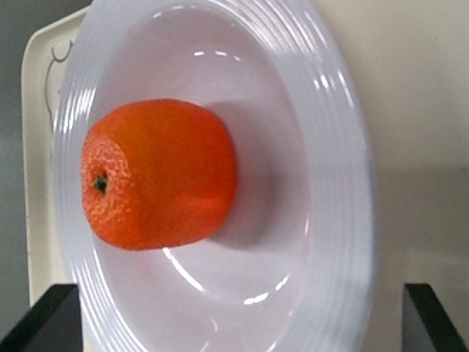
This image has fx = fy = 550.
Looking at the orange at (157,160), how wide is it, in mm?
67 mm
